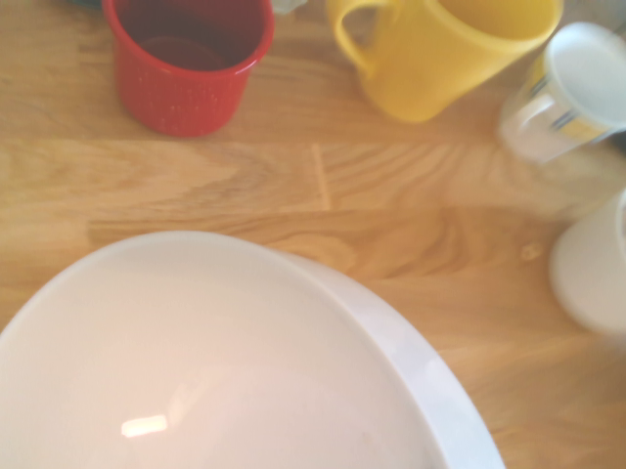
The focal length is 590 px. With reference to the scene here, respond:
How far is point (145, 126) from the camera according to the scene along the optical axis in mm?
369

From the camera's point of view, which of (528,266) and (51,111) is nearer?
(51,111)

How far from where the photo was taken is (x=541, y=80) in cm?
39.9

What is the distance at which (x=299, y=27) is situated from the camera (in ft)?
1.429

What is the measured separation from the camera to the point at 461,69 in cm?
36.0

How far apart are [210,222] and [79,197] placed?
0.075m

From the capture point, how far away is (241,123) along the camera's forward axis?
0.391 metres

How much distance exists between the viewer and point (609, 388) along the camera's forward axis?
1.310ft

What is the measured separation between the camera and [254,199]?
1.228 ft

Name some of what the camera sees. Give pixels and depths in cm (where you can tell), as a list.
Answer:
- white bowl [197, 362]
- red cup [186, 59]: 38.7 cm

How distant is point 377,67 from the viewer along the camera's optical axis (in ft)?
1.301

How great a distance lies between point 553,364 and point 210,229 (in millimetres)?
240

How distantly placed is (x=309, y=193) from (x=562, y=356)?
0.200 meters

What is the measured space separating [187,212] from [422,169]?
170mm

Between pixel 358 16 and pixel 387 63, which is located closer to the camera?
pixel 387 63

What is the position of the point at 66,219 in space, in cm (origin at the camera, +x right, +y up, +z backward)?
(-13.9, 0.6, -33.4)

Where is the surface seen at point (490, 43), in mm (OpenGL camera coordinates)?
(98, 105, -334)

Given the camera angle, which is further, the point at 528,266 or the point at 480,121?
the point at 480,121
